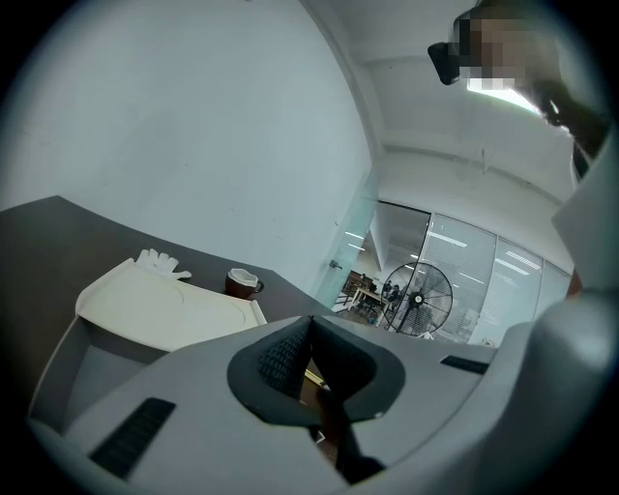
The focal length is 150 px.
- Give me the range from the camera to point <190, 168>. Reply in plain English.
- Point <190, 168> sits about 474 mm away.
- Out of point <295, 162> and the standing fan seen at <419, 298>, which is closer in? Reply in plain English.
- That's point <295, 162>.
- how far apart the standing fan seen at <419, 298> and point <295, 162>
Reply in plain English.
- It's about 1817 mm.
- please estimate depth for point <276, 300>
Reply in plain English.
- Roughly 559 mm.
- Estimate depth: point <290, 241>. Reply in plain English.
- Its depth is about 1127 mm.
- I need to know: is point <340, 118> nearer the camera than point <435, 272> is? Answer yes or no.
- yes
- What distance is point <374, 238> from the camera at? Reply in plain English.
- I'd say 3260 mm.
